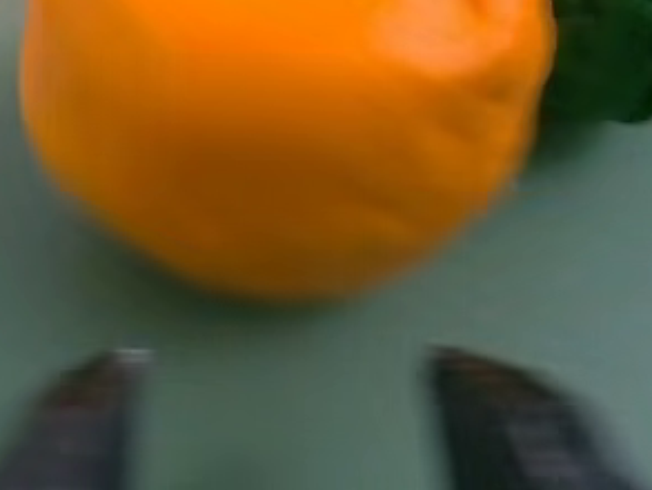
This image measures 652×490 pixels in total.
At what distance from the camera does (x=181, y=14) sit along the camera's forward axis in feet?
0.320

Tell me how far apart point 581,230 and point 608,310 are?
0.016 m

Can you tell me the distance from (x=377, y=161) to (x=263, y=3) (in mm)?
22

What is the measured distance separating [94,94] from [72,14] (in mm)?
10

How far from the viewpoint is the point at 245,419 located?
0.125 meters

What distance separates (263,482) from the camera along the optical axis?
0.120 m

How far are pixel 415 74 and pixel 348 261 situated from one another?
0.025 metres

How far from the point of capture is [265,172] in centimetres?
10.2

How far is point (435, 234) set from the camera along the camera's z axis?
0.114m

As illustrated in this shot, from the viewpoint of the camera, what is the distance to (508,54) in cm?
10.7

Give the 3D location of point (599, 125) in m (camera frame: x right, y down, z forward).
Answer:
(0.052, -0.023, 0.180)

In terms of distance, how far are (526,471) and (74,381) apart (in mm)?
52

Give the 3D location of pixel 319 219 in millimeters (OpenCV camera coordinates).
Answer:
(-1, -3, 107)

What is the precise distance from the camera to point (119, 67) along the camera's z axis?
0.327 feet

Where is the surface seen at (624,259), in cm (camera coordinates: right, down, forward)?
(5.2, 0.3, 16.2)

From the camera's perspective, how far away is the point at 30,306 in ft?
0.432

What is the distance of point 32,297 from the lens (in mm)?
132
